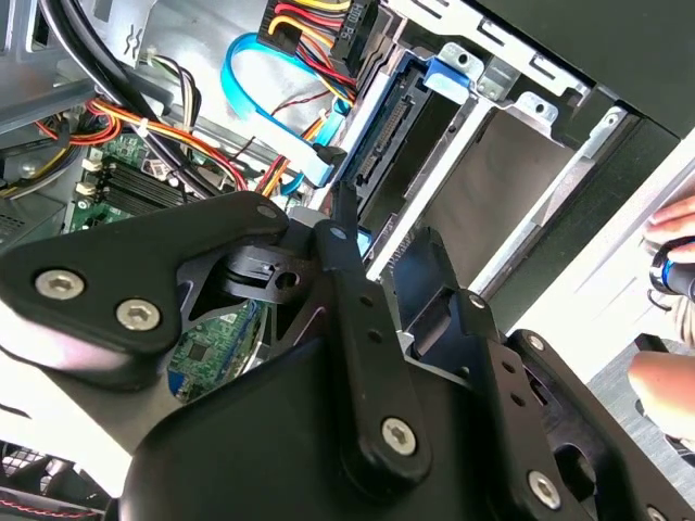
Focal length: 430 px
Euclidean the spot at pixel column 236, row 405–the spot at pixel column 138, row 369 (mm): 15
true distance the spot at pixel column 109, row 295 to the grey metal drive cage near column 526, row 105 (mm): 155
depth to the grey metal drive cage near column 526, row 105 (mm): 161
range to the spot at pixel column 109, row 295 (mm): 66
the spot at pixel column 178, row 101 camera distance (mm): 303
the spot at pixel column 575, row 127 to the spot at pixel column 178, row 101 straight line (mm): 259
